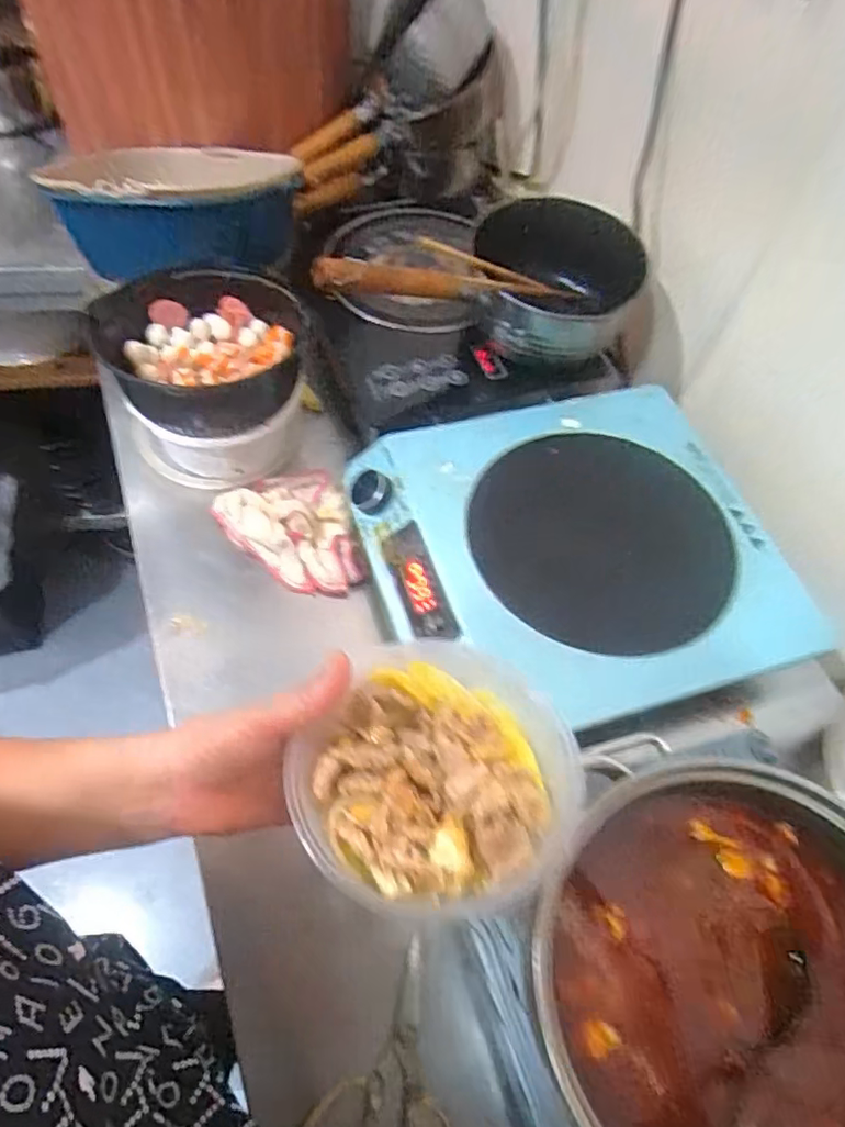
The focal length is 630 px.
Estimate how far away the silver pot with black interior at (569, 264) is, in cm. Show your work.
Edge pixels: (474, 252), (647, 253)
Physical span ≈ 18.3 cm
Apparent span = √((647 - 474)² + (253 - 252)²) = 173 px
Distance from the camera = focal length · physical span / apparent span = 630 · 18.3 / 173 = 66.6 cm
